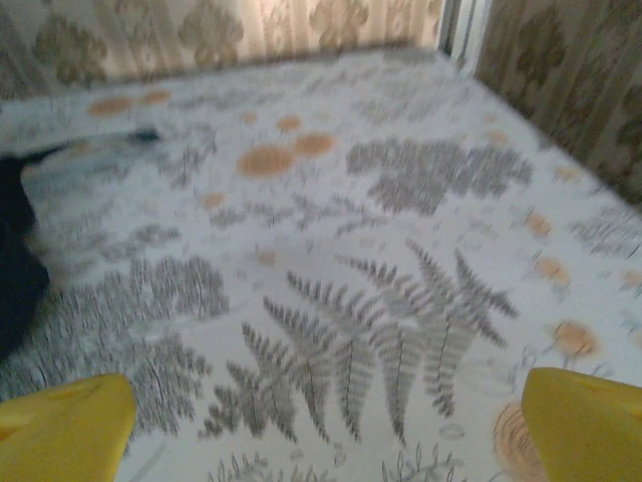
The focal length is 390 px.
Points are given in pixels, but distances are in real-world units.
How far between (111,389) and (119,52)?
42.6 centimetres

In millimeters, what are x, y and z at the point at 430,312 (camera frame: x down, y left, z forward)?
(36, -54, 197)

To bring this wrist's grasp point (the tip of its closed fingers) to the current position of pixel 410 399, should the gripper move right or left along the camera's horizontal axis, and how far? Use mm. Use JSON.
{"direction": "right", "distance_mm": 36}

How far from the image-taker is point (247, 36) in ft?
1.40

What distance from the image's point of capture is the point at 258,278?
0.21m

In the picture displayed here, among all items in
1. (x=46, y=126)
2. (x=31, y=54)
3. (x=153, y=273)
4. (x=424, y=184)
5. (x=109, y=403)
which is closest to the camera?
(x=109, y=403)

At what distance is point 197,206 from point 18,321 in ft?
0.38

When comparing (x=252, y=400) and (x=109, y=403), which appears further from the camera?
(x=252, y=400)

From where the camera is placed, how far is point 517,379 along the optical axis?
171 millimetres

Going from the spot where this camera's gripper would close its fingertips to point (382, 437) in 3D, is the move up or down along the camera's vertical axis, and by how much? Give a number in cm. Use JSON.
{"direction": "down", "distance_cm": 4.4}

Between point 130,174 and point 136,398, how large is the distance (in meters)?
0.17

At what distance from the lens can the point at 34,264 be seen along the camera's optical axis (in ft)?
0.66

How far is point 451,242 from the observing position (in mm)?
229

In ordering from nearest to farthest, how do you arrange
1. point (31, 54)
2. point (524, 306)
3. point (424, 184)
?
point (524, 306)
point (424, 184)
point (31, 54)

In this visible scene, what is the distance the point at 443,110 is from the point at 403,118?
38 millimetres

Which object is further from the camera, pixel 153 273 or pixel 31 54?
pixel 31 54

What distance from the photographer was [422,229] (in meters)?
0.24

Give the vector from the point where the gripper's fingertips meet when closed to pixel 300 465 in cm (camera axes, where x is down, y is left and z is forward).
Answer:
(5.1, 1.0, 5.8)

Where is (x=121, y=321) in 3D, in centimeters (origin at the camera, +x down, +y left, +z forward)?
(4.1, 10.3, 19.8)

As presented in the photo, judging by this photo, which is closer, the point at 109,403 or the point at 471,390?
the point at 109,403

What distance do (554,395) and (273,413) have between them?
0.379ft

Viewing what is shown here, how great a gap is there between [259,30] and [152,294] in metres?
0.34

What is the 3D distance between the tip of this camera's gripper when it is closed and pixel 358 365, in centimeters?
8.9

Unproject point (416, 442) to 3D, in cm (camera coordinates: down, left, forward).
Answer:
(8.0, -3.7, 15.5)

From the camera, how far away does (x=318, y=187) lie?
0.880 feet

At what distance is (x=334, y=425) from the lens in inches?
6.33

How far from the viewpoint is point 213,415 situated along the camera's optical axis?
0.17m
